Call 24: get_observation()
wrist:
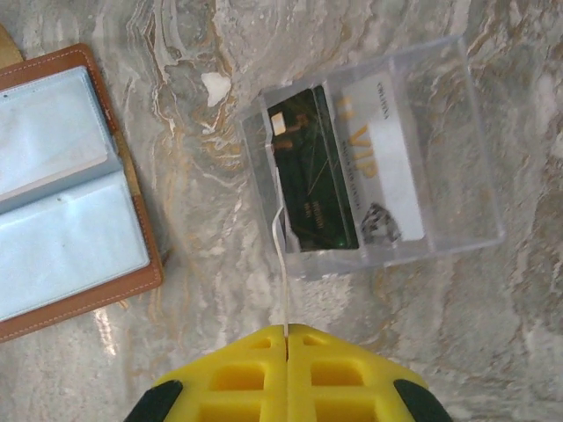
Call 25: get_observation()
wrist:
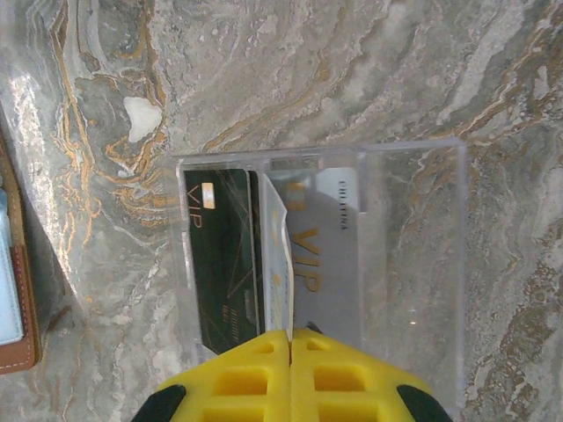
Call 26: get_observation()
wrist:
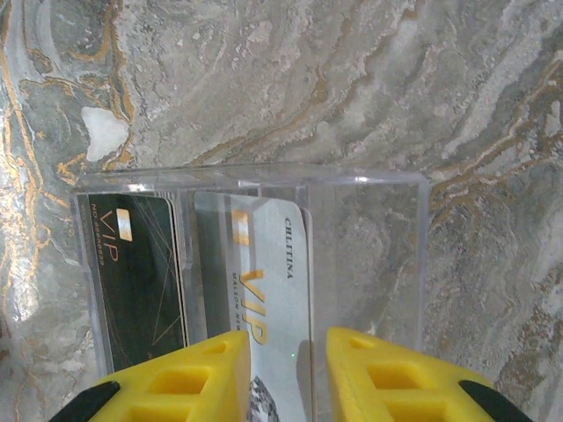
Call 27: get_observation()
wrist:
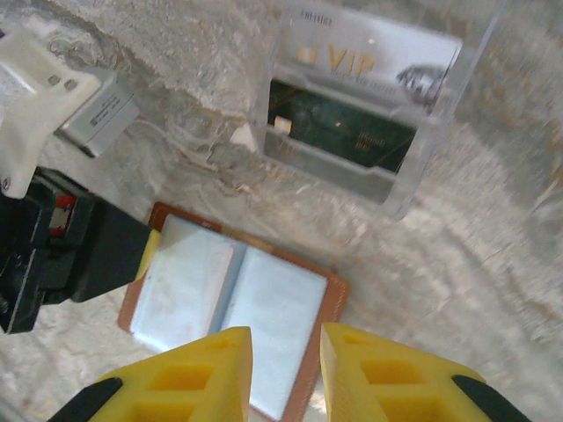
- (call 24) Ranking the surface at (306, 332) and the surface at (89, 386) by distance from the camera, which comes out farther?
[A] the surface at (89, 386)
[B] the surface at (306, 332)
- A
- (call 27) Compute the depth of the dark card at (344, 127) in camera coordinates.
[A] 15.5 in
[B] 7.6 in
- B
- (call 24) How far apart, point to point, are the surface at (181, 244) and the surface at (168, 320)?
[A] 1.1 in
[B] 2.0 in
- B
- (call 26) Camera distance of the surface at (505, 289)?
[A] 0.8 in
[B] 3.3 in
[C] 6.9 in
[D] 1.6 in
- C
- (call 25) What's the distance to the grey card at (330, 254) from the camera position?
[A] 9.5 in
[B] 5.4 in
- B
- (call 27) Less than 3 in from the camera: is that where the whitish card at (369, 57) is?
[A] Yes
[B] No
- B
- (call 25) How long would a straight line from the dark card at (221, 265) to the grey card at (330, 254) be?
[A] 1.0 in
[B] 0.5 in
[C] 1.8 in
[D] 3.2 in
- C
